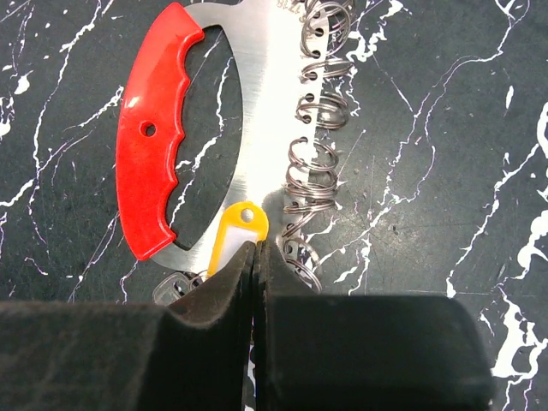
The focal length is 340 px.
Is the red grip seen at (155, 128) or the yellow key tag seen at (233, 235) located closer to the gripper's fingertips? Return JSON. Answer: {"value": "yellow key tag"}
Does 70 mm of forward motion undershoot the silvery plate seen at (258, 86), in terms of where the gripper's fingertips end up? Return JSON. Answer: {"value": false}
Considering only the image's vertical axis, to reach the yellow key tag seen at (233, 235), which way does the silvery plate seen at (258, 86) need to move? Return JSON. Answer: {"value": "down"}
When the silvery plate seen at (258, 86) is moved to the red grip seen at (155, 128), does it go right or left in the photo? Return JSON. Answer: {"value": "left"}
